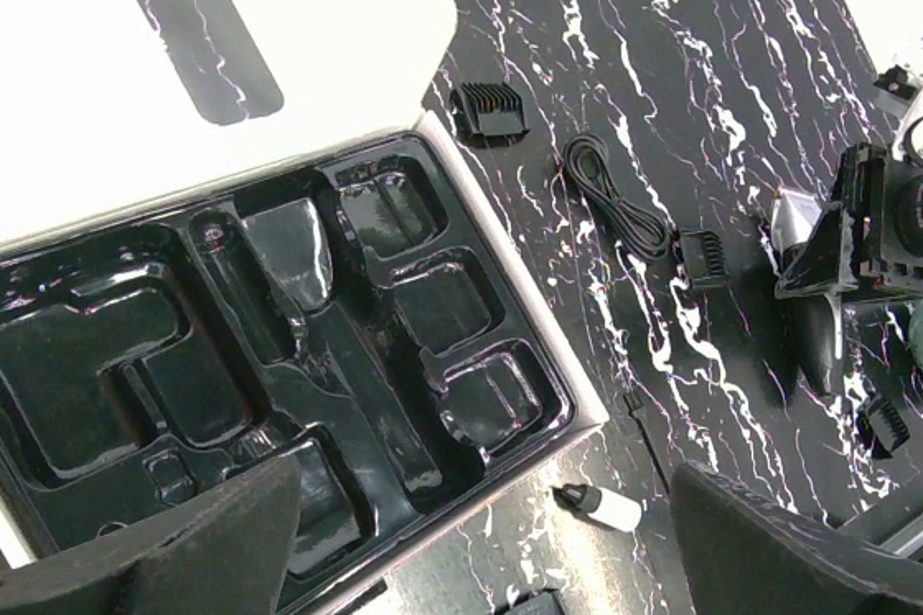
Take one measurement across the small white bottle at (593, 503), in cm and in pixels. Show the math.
True span ~ 6.0 cm
Edge pixels: (553, 490), (641, 520)
Apparent span = sqrt((641 - 553)**2 + (520 - 490)**2) = 93 px
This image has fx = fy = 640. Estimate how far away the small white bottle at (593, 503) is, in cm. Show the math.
Distance = focal length * true span / apparent span = 640 * 6.0 / 93 = 41.3 cm
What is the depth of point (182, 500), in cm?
27.7
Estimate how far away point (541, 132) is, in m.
0.473
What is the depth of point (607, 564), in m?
0.417
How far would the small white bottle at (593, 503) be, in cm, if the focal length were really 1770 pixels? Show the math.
Distance = focal length * true span / apparent span = 1770 * 6.0 / 93 = 114.2 cm
